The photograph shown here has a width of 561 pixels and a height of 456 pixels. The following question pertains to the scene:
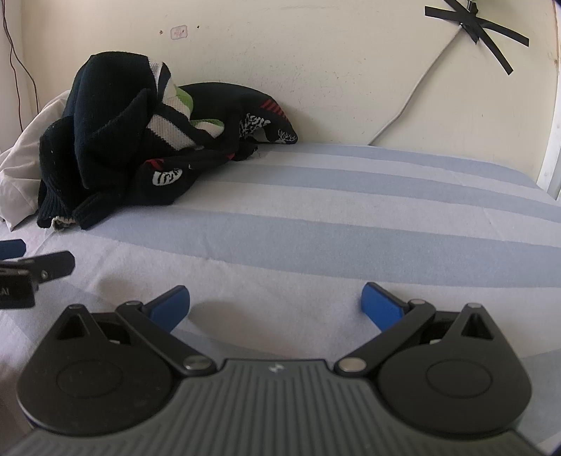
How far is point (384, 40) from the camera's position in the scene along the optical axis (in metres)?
0.28

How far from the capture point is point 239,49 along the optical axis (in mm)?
332

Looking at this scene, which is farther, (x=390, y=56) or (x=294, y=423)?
(x=390, y=56)

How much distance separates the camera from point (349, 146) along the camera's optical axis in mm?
385

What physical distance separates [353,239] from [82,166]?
26.4cm

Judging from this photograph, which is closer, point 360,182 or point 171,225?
point 171,225

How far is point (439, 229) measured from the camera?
0.647 ft

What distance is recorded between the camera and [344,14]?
27.3 cm

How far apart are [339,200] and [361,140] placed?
7.62 inches

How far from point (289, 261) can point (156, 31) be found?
449 mm

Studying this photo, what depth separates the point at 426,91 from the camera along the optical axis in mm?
310

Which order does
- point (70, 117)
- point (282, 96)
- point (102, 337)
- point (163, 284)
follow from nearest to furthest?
point (102, 337) → point (163, 284) → point (70, 117) → point (282, 96)

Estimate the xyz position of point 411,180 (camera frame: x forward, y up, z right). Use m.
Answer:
(0.275, 0.056, 0.153)

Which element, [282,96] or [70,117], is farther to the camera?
[282,96]

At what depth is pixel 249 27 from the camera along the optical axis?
30.9 centimetres

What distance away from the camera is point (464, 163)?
337mm

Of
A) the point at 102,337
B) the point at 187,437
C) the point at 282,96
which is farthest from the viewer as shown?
the point at 282,96

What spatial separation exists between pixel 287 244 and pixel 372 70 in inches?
11.82

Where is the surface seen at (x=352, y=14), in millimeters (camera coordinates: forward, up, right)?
(270, 305, 103)

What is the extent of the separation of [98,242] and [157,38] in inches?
14.39

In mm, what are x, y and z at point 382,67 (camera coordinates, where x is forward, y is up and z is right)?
(308, 234, 149)

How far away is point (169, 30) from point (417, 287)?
492 mm

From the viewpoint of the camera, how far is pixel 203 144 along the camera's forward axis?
0.29m
